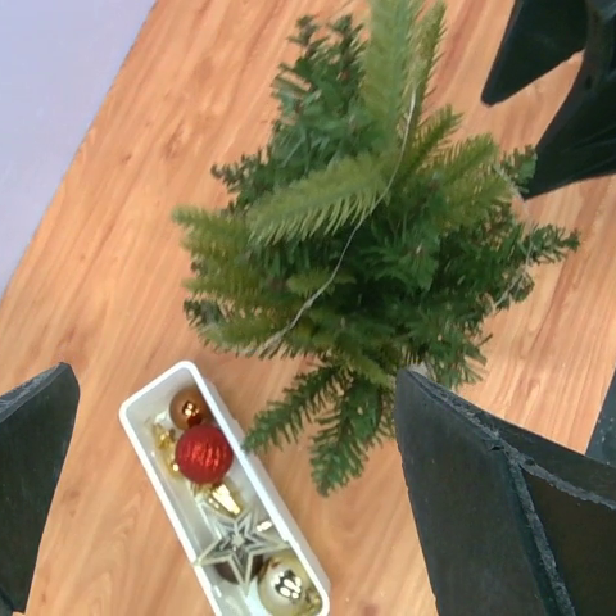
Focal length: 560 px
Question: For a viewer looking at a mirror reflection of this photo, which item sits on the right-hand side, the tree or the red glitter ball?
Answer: the red glitter ball

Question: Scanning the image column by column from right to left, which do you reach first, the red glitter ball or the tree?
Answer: the tree

